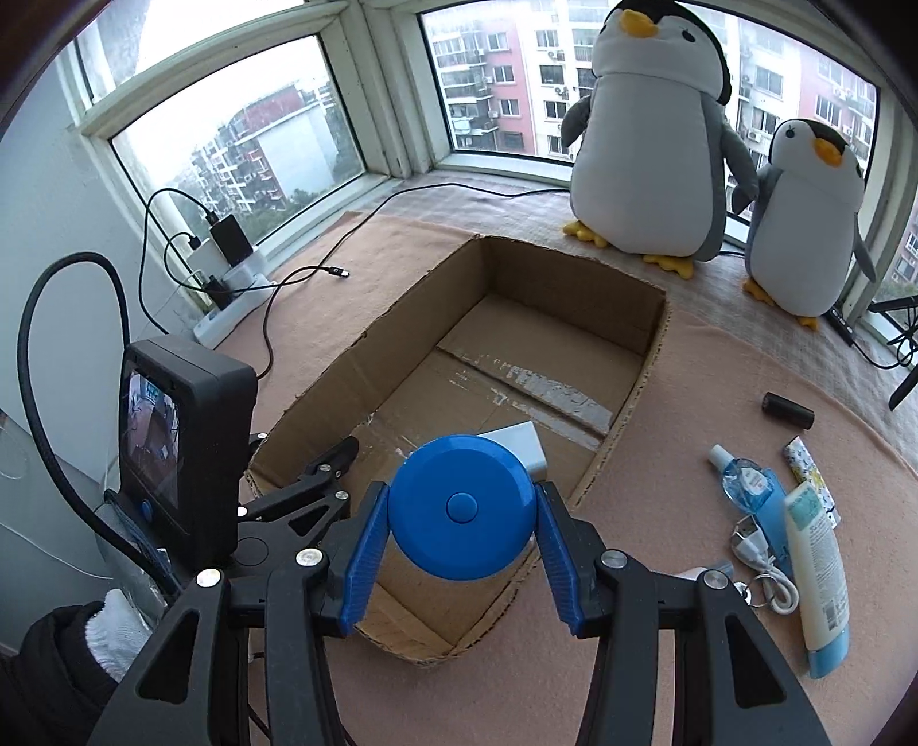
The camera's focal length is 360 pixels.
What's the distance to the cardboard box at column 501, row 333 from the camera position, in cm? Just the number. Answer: 28.6
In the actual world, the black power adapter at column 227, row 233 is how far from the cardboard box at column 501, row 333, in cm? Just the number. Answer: 37.6
